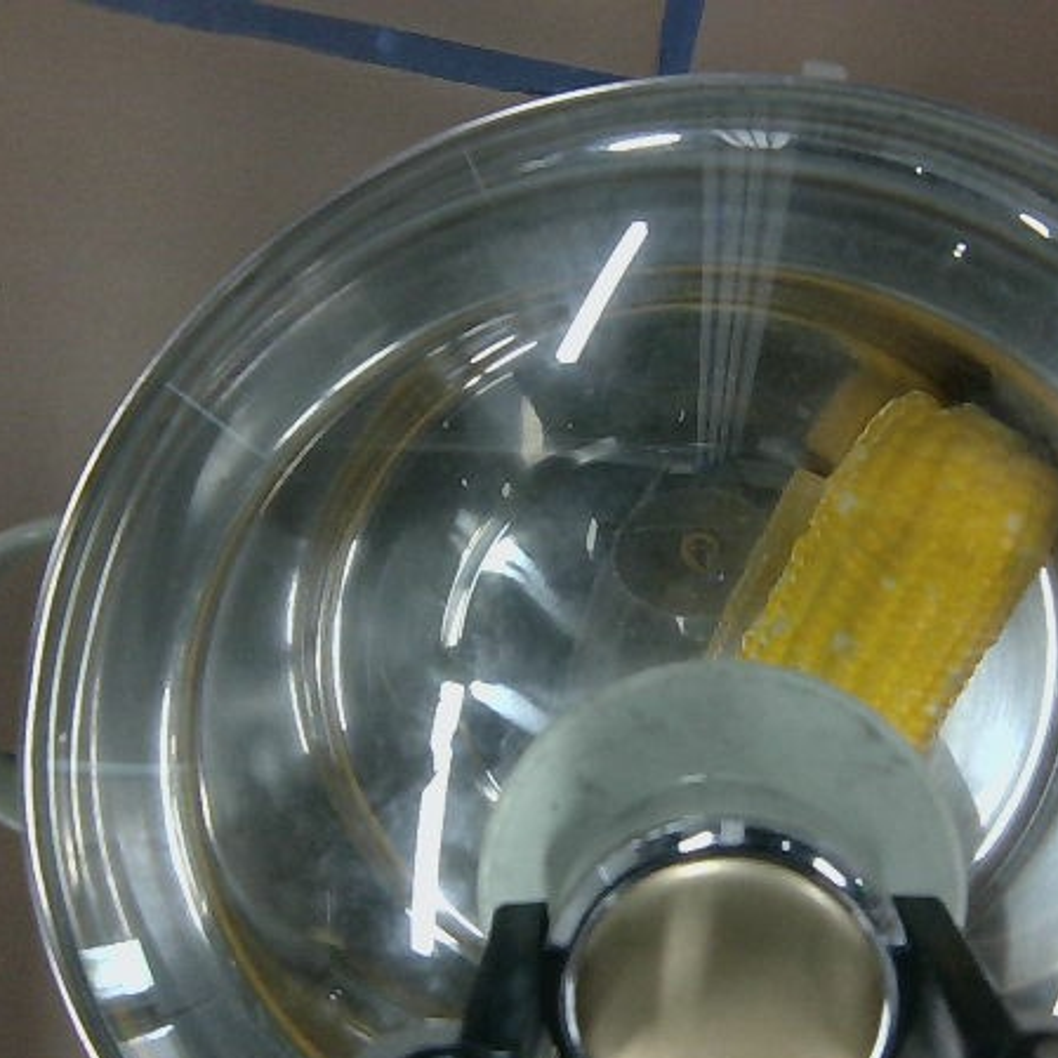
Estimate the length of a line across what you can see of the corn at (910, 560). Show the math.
Actual span ≈ 4.9 cm
Opposite edges: (813, 507), (1009, 614)
Span in the image = sqrt((1009 - 813)^2 + (614 - 507)^2) = 223 px
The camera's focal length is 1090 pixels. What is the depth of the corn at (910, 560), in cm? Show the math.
Depth = focal length * actual span / span in the image = 1090 * 4.9 / 223 = 24.0 cm
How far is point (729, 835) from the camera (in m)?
0.138
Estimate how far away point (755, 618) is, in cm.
27.6
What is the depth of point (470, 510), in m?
0.272
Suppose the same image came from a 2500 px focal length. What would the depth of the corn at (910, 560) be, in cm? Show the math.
Depth = focal length * actual span / span in the image = 2500 * 4.9 / 223 = 54.9 cm
